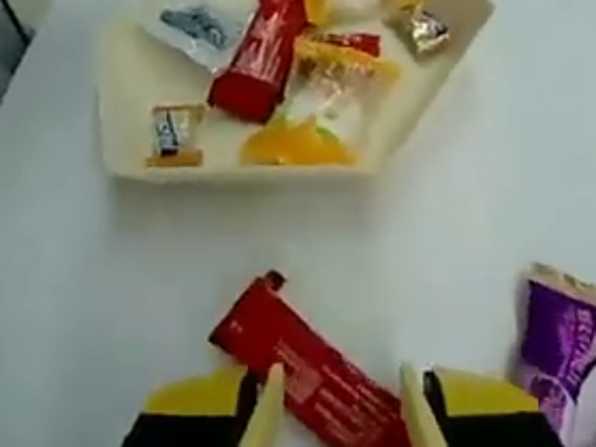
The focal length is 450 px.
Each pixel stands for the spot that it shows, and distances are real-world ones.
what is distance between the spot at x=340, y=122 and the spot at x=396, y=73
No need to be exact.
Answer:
The distance separating the spot at x=340, y=122 and the spot at x=396, y=73 is roughly 4 centimetres.
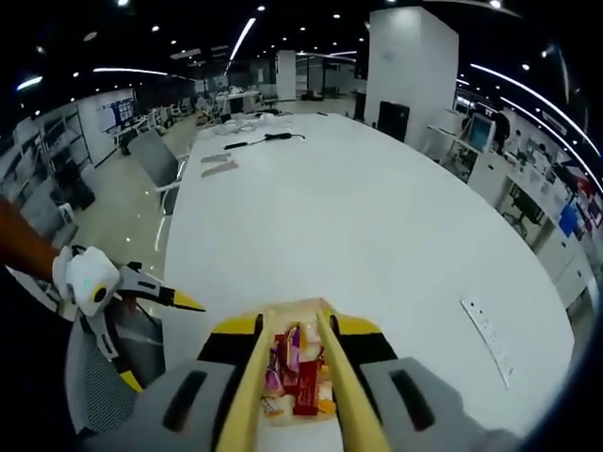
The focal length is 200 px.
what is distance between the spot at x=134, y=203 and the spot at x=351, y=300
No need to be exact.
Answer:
The distance separating the spot at x=134, y=203 and the spot at x=351, y=300 is roughly 298 centimetres.
